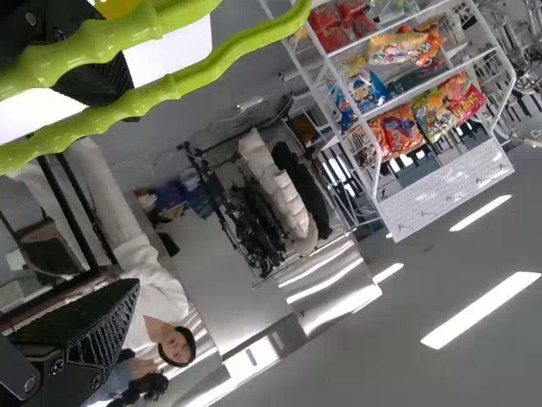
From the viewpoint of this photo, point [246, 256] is 10.9 ft away.
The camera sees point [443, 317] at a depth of 10.8 ft.
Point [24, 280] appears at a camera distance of 13.4 ft.
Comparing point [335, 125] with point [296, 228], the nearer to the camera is point [335, 125].
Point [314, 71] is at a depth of 9.5 ft.
